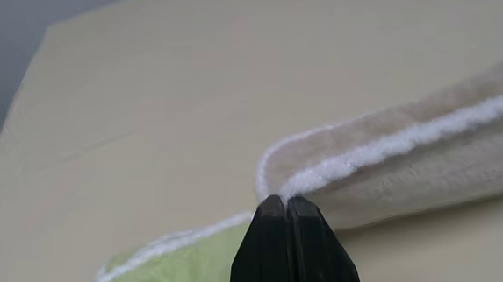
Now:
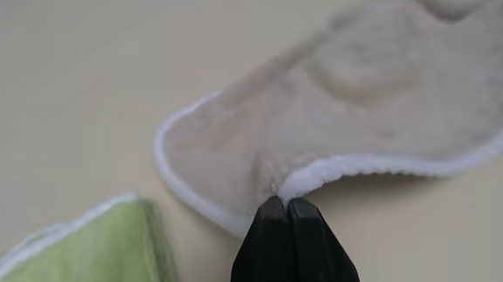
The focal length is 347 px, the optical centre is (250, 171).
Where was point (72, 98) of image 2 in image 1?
[227, 124]
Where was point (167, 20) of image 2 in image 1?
[326, 67]
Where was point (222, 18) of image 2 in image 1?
[383, 70]
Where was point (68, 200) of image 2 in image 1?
[204, 212]
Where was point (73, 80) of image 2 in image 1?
[231, 109]
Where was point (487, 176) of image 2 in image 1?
out of view
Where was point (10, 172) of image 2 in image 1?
[163, 177]
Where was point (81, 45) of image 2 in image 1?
[244, 81]
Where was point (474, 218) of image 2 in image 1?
out of view
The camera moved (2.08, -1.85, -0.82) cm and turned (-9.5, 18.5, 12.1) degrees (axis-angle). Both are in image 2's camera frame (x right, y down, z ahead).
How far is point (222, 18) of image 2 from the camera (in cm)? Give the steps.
Same point in image 1: (383, 70)
Lens distortion: small
With the camera's turn undone = (383, 70) rotated by (9.5, -18.5, -12.1) degrees = (240, -3)
Disparity in y = -3 - 18 = -21 px
Pixels from centre = -3 - 171 = -174 px
Depth = (focal length * move down - pixels from centre * move ahead) / disparity = (347 * (-1.85) - (-174) * (-0.82)) / (-21) = (-641.95 - 142.68) / (-21) = -784.63 / (-21) = 37.4 cm
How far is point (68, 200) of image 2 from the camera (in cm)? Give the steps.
Same point in image 1: (204, 212)
Lens distortion: small
With the camera's turn undone = (204, 212) rotated by (9.5, -18.5, -12.1) degrees = (87, 178)
Disparity in y = 178 - 200 = -22 px
Pixels from centre = 178 - 171 = 7 px
Depth = (focal length * move down - pixels from centre * move ahead) / disparity = (347 * (-1.85) - 7 * (-0.82)) / (-22) = (-641.95 - (-5.74)) / (-22) = -636.21 / (-22) = 28.9 cm
